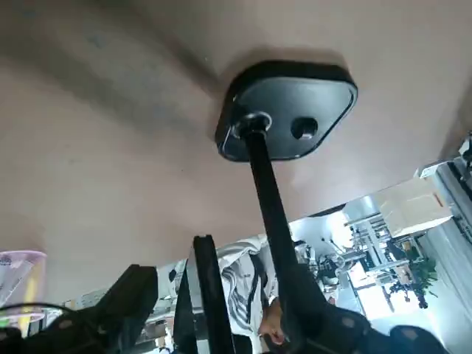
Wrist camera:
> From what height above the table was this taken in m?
The camera is at 0.177 meters.
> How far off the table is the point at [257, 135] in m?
Its height is 0.030 meters.
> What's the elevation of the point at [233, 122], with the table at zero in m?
Its height is 0.016 meters.
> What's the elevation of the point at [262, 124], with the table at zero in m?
It's 0.020 meters up.
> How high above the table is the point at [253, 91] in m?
Its height is 0.016 meters.
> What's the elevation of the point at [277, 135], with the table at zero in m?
It's 0.017 meters up.
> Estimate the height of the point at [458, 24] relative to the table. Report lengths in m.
Its height is 0.000 meters.
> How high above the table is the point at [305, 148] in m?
It's 0.018 meters up.
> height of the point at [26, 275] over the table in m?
Its height is 0.037 meters.
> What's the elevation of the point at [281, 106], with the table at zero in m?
Its height is 0.017 meters.
